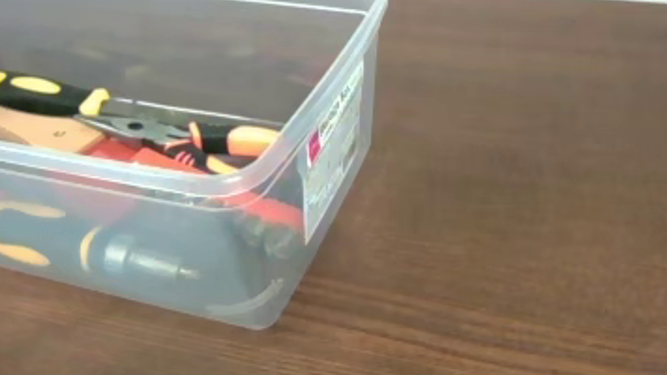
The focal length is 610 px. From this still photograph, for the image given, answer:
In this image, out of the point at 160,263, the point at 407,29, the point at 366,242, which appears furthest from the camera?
the point at 407,29

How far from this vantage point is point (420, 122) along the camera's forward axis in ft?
1.360

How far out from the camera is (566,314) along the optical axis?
281mm

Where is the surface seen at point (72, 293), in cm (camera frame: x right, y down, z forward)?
(-13.3, 5.5, 31.3)

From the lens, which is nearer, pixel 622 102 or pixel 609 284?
pixel 609 284

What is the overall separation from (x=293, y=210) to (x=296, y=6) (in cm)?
14.7

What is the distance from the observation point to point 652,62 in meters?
0.461

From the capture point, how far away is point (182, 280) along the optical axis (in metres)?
0.275

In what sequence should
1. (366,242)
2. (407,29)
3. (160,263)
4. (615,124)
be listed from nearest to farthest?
(160,263) < (366,242) < (615,124) < (407,29)

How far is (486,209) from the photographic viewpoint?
34.2 cm

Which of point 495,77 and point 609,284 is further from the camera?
point 495,77

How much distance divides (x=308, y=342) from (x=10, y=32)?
0.333 metres

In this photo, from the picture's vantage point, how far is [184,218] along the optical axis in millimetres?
240

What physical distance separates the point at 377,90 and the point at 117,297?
23.7 centimetres

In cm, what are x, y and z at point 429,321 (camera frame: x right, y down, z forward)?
(4.6, 6.4, 28.3)

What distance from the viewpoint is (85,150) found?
38.2 centimetres

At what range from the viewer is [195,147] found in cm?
36.4

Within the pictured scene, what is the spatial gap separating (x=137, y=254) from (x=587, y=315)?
21.0 cm

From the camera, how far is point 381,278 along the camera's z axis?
1.007 feet

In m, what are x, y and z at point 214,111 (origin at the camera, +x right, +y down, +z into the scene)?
(-0.081, -0.052, 0.430)

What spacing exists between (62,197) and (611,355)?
0.249 metres

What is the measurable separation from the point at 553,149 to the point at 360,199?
0.428ft

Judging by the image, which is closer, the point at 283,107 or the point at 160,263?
the point at 160,263
